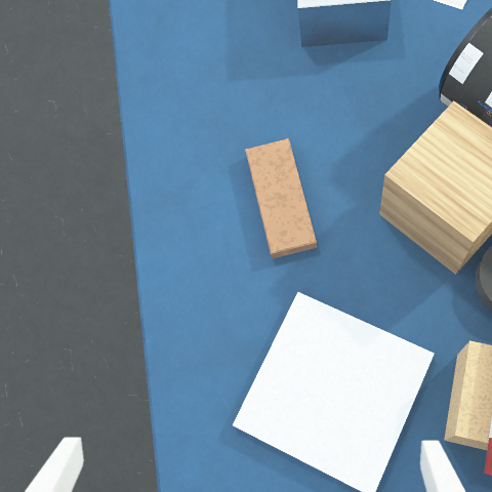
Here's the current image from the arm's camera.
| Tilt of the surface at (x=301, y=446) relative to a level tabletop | 0 degrees |
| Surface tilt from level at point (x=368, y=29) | 90 degrees |
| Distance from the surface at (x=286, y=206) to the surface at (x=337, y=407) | 120 mm |
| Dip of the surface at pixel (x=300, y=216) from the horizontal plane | 0 degrees |
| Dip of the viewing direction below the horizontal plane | 70 degrees |
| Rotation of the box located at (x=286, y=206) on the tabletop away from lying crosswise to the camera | 78 degrees |
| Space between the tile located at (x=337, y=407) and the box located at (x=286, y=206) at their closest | 26 mm |
